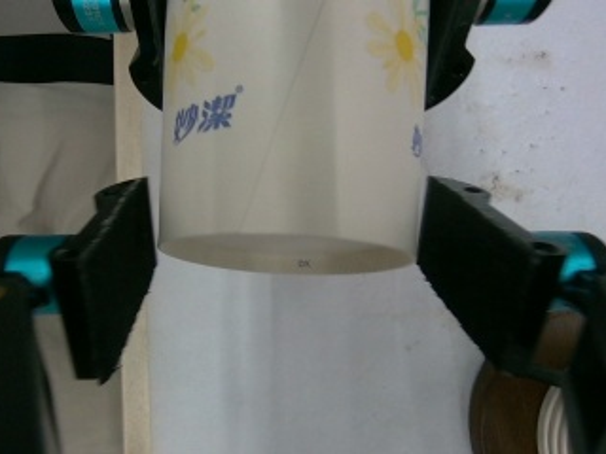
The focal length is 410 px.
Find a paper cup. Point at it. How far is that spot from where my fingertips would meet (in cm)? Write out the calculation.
Where the fingertips would meet: pixel (285, 250), depth: about 11.2 cm
Paper cup: pixel (294, 176), depth: about 6.5 cm
Forward = object depth - fingertip depth = 6.5 - 11.2 = -4.7 cm
Right of the fingertips: about -0.2 cm
Down from the fingertips: about -1.4 cm
Total distance = sqrt(forward^2 + right^2 + down^2) = sqrt((-4.7)^2 + (-0.2)^2 + (-1.4)^2) = 4.9 cm
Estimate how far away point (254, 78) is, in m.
0.068
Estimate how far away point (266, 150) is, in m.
0.066
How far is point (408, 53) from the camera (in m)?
0.074
